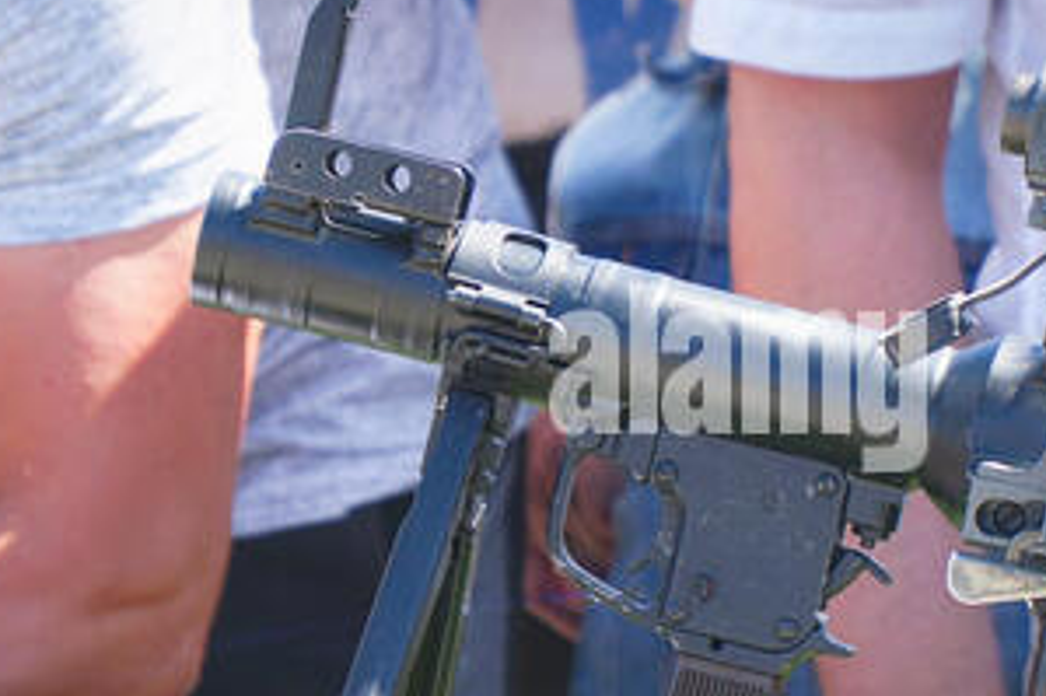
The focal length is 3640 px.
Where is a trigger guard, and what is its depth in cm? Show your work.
Pixel: (564, 547)
Opposite edges: (564, 445), (631, 620)
Apparent size = √((631 - 564)² + (620 - 445)²) = 187 px
Physical size ≈ 8.5 cm
Depth = focal length · physical size / apparent size = 3640 · 8.5 / 187 = 165.5 cm
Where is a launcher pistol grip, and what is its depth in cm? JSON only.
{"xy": [725, 627], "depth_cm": 164.8}
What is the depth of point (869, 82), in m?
2.05
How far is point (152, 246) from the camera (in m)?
2.05
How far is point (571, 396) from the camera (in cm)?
162.7
